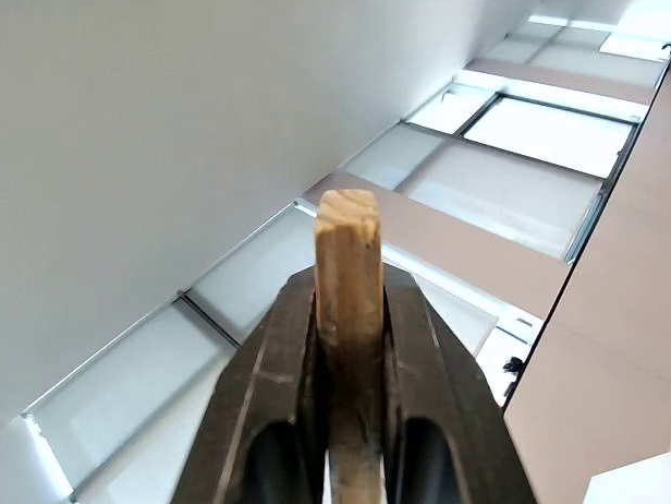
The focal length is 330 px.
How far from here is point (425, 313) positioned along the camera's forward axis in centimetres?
7.2

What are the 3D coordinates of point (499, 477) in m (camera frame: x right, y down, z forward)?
(0.025, 0.034, 0.048)

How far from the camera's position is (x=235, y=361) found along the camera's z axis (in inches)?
2.63

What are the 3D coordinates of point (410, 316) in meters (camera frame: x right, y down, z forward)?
(0.016, 0.014, 0.070)

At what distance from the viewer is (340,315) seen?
0.067 m

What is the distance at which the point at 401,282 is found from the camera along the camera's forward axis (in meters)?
0.080

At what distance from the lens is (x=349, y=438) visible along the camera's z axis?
72 mm

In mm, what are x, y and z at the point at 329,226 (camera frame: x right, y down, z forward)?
(-1, -5, 66)

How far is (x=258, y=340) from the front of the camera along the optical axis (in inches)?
2.79

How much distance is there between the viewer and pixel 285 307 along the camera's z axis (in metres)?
0.078

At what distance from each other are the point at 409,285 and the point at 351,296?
0.76 inches

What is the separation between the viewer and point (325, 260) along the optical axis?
67 millimetres

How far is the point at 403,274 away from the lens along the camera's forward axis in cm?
8.4
